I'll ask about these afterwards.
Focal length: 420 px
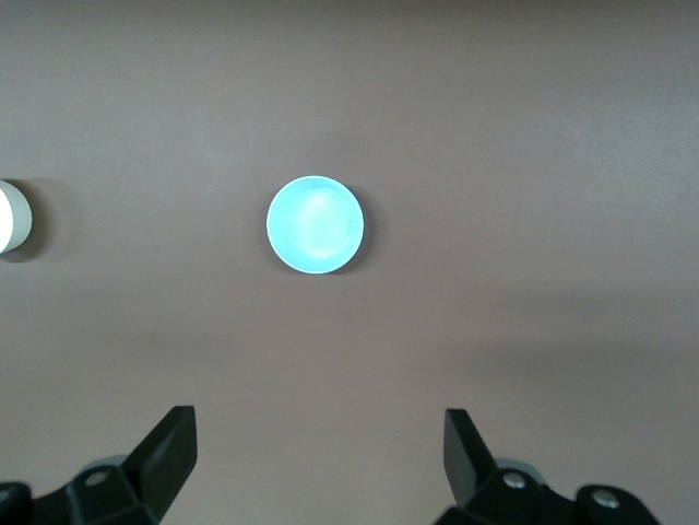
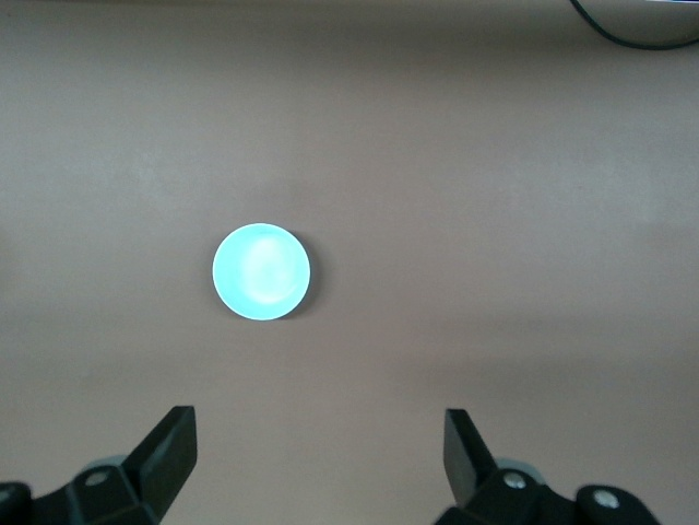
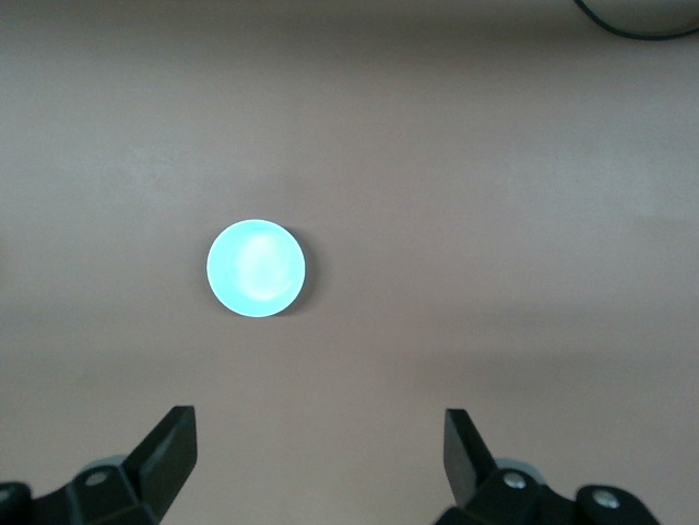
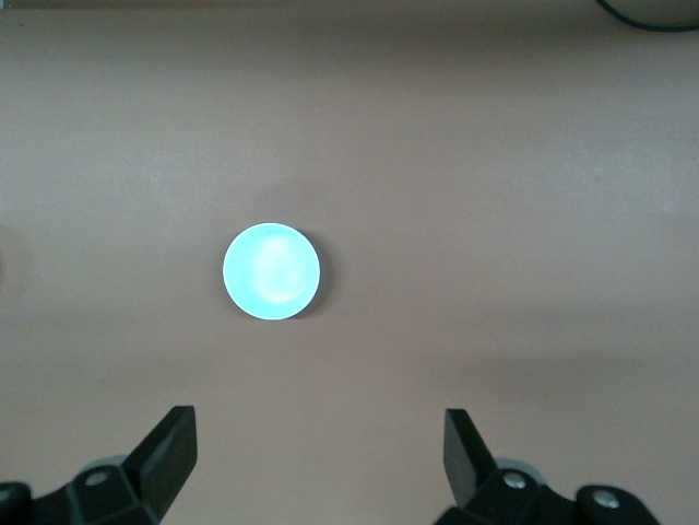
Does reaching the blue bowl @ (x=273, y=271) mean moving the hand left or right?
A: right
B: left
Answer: B
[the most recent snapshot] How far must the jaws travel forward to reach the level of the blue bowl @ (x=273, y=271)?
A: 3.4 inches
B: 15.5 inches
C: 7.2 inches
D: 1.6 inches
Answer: B
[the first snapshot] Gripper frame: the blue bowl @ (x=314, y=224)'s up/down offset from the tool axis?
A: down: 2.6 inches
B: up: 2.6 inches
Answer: B
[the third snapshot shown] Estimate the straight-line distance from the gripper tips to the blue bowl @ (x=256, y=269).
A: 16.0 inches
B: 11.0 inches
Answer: A
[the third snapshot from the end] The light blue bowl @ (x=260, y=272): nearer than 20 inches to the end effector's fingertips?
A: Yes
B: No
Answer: A
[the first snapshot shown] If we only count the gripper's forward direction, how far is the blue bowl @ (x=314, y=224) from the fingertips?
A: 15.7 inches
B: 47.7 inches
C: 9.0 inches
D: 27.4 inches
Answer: A
